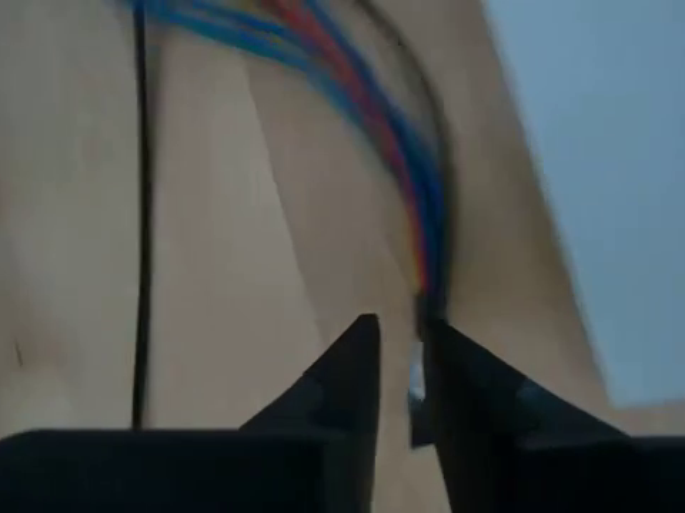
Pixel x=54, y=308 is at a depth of 7.6 inches.
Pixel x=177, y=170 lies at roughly 6.4 inches from the camera.
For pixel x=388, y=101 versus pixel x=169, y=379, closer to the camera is pixel x=388, y=101.
